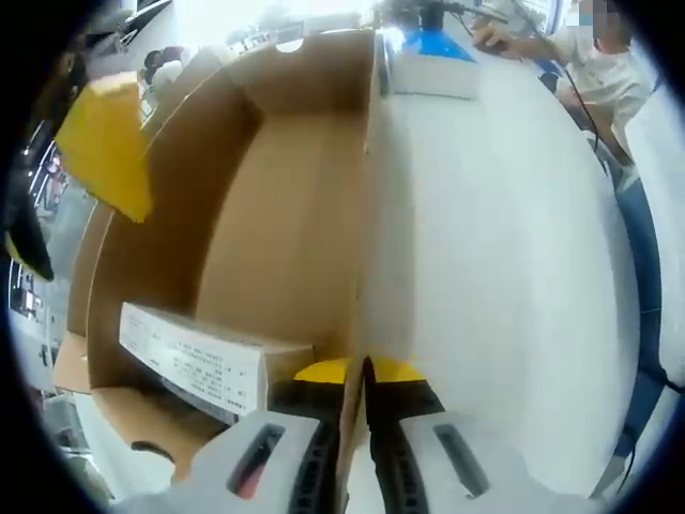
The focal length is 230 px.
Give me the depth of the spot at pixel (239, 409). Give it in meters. 0.065 meters
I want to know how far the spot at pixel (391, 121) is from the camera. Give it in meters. 0.192 meters
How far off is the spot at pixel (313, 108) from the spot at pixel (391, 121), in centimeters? 8.2 centimeters
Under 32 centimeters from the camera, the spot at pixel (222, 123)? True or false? true
